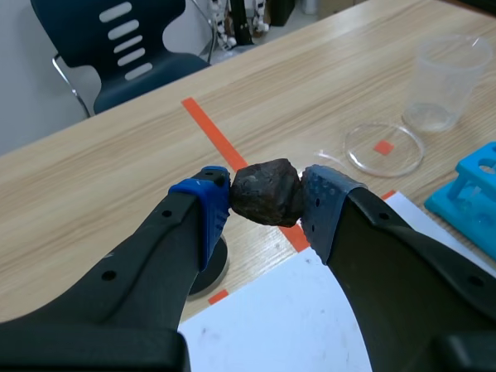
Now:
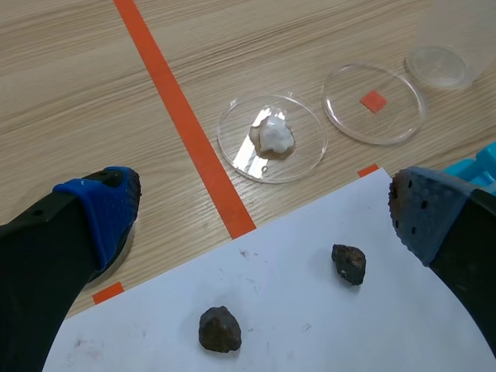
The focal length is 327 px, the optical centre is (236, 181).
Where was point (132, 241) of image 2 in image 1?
[229, 261]
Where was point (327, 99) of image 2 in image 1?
[349, 151]
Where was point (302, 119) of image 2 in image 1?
[333, 167]
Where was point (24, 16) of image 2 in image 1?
[129, 127]
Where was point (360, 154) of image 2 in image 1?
[380, 185]
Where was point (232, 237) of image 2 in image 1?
[297, 251]
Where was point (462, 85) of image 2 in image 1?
[449, 126]
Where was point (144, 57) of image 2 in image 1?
[214, 142]
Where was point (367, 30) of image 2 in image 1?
[369, 99]
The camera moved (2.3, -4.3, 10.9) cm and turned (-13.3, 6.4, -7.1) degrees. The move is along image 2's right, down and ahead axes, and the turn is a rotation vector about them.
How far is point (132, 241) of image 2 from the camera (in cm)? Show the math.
In image 1: (229, 261)
Lens distortion: small
Without the rotation = (229, 261) rotated by (13.3, -6.4, 7.1) degrees = (188, 180)
Disparity in y = 180 − 241 = -61 px
Pixels from centre = 180 − 181 = -1 px
Depth = (focal length × move down − pixels from centre × move ahead) / disparity = (327 × (-4.3) − (-1) × 10.9) / (-61) = (-1406.1 − (-10.9)) / (-61) = -1395.2 / (-61) = 22.9 cm
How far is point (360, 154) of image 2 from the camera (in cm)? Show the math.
In image 1: (380, 185)
Lens distortion: small
Without the rotation = (380, 185) rotated by (13.3, -6.4, 7.1) degrees = (343, 125)
Disparity in y = 125 − 154 = -29 px
Pixels from centre = 125 − 181 = -56 px
Depth = (focal length × move down − pixels from centre × move ahead) / disparity = (327 × (-4.3) − (-56) × 10.9) / (-29) = (-1406.1 − (-610.4)) / (-29) = -795.7 / (-29) = 27.4 cm
